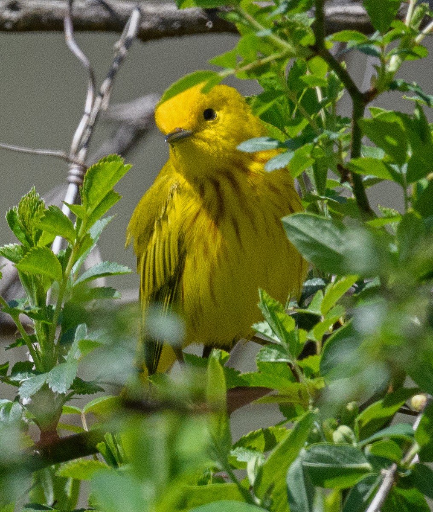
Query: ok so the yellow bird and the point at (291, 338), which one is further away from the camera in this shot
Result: The yellow bird
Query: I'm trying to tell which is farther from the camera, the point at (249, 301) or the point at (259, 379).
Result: The point at (249, 301)
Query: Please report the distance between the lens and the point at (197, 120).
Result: 302 mm
